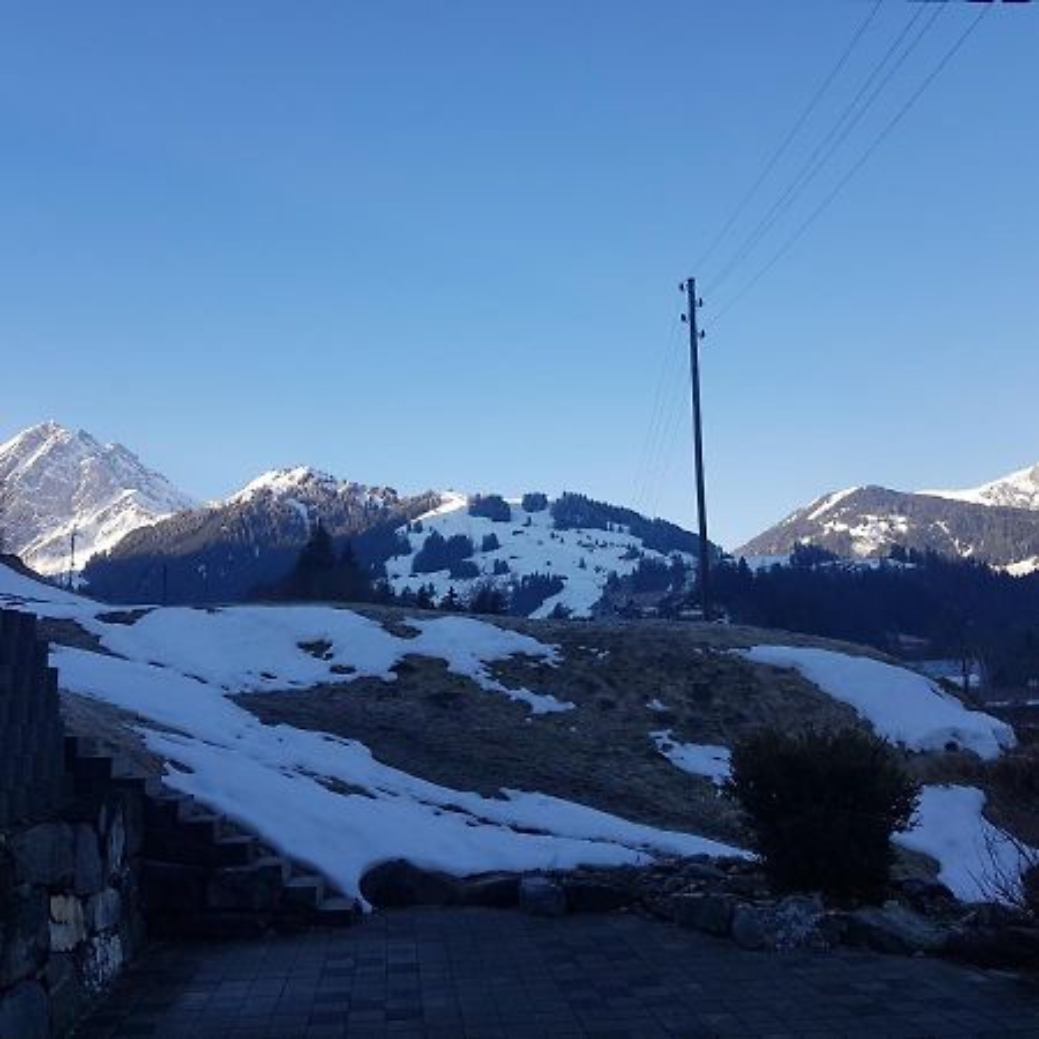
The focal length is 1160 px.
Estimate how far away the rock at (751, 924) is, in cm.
843.8
